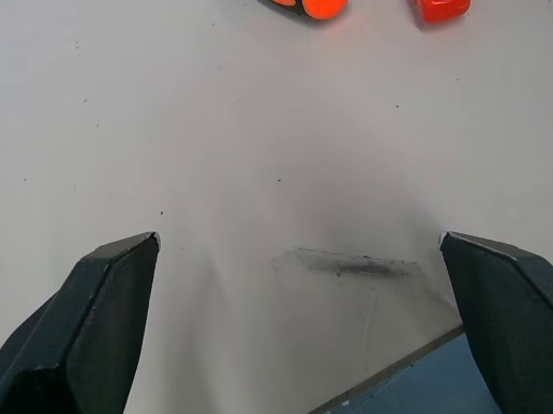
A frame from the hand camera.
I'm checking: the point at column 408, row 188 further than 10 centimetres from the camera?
yes

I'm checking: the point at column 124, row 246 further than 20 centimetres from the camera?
no

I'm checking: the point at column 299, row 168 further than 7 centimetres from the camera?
yes

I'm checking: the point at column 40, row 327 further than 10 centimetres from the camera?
no

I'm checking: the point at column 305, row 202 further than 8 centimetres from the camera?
yes

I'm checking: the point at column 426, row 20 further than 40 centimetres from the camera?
no

